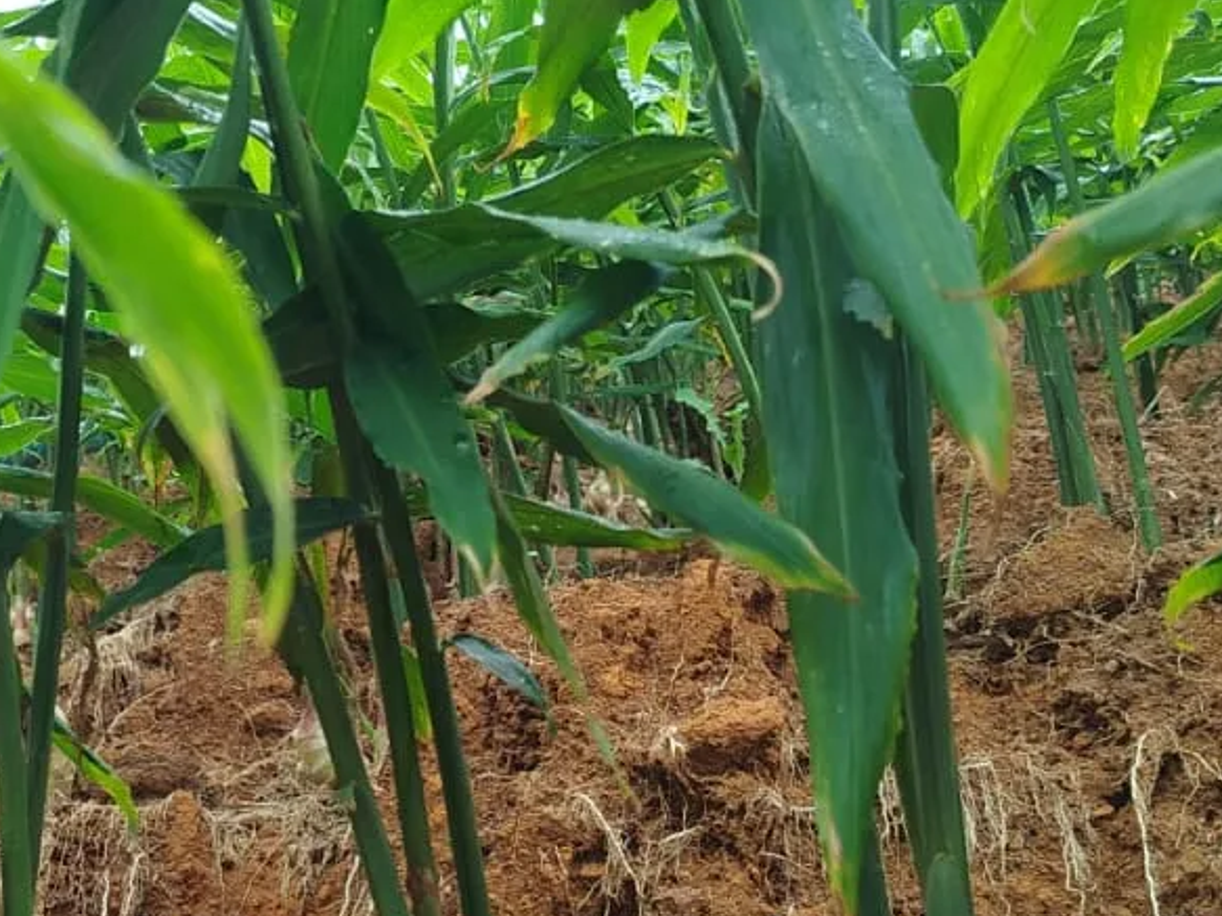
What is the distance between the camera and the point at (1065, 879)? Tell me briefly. 1241 mm from the camera.
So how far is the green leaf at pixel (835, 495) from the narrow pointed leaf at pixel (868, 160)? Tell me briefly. About 91 mm, straight-line.
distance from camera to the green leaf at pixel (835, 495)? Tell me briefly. Roughly 648 mm from the viewpoint.
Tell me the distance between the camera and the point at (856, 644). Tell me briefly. Depth: 624 mm.
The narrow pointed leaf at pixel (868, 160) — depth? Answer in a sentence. The camera is 619 mm from the narrow pointed leaf at pixel (868, 160).
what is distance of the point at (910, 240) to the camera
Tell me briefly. I'd say 603 mm.
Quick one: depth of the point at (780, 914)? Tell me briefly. Estimated at 1224 mm.
